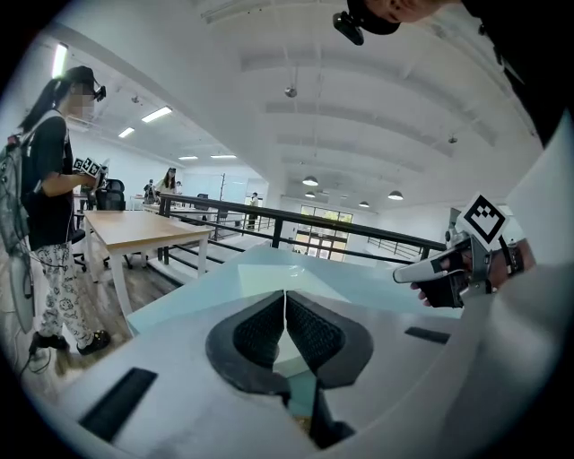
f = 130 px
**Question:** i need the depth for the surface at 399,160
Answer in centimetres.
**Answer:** Roughly 359.3 cm.

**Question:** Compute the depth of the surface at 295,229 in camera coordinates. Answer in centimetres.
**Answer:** Roughly 801.2 cm.

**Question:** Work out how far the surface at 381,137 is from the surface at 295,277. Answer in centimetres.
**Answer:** Roughly 468.8 cm.

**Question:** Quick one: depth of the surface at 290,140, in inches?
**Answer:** Roughly 168.4 in.

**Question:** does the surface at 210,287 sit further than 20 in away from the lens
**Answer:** No.

